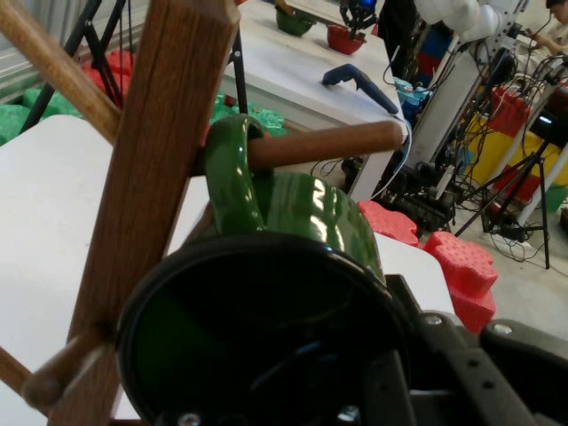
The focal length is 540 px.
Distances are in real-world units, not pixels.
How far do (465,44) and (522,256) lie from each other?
1.10 m

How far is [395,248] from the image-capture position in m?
0.78

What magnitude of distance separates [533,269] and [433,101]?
97.9cm

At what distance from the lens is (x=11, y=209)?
54.9 centimetres

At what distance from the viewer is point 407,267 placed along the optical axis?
0.75 meters

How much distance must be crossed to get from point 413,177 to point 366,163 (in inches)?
34.73

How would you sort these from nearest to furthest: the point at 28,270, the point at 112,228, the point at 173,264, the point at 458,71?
the point at 173,264 → the point at 112,228 → the point at 28,270 → the point at 458,71

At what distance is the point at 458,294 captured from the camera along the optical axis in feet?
3.10

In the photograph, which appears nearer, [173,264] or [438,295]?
[173,264]

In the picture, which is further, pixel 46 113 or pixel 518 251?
pixel 518 251

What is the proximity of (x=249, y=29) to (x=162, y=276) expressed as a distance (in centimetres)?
170.4

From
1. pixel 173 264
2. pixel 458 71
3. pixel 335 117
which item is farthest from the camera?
pixel 458 71

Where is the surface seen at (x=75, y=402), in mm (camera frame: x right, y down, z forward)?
(-74, 68, 193)

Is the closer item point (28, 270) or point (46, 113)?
point (28, 270)

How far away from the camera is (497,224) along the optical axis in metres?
2.64

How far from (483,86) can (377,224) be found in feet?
4.88

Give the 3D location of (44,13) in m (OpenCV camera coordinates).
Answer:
(-0.466, -0.387, 1.053)

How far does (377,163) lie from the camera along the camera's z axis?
139.1 cm

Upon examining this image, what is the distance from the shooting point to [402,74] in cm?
357.1

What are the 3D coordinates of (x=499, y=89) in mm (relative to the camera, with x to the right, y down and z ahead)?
(1198, -690, 3024)

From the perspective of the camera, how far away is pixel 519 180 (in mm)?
2492

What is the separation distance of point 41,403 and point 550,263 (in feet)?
9.48

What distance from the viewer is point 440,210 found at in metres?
2.24
